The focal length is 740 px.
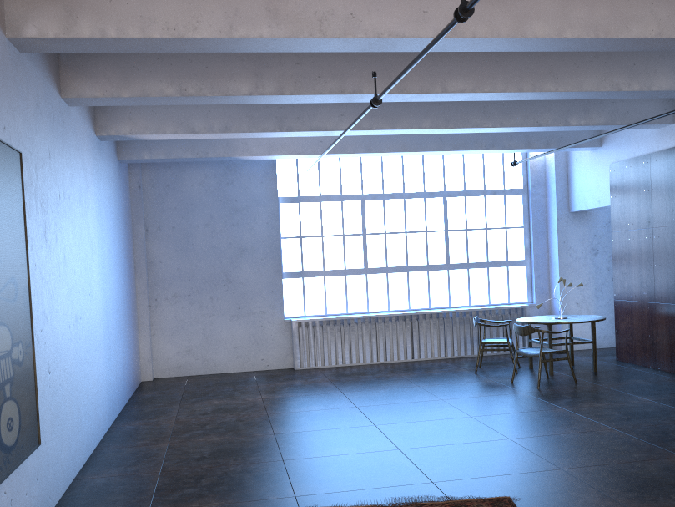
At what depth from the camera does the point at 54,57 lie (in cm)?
686

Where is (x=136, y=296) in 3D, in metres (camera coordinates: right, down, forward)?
(-3.33, 0.72, 12.24)

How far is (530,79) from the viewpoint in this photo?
25.5 feet

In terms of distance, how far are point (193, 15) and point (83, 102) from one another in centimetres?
232

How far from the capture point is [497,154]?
44.9 feet

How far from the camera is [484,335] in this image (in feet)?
38.5

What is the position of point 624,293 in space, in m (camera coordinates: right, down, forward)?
(4.50, 0.63, 11.54)

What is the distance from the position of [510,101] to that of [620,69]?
2031 mm

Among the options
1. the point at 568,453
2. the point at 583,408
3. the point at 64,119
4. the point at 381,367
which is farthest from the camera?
the point at 381,367

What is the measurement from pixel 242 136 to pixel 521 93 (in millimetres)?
3574

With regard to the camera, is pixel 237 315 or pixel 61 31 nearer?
pixel 61 31

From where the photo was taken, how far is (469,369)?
11647mm

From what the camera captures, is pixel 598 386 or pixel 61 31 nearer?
pixel 61 31

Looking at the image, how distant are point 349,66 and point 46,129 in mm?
2943

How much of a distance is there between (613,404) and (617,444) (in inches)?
73.3

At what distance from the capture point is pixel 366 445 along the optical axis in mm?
7116

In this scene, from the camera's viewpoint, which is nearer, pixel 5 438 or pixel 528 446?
pixel 5 438

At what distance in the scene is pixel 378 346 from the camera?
1292 cm

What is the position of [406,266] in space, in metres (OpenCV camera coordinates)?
(1.25, 0.23, 13.35)

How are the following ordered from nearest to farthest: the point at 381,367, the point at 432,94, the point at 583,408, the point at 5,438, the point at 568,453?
the point at 5,438
the point at 568,453
the point at 432,94
the point at 583,408
the point at 381,367

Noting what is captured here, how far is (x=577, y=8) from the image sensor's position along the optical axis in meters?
5.92

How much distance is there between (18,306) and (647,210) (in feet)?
29.3

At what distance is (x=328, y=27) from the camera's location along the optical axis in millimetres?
5602
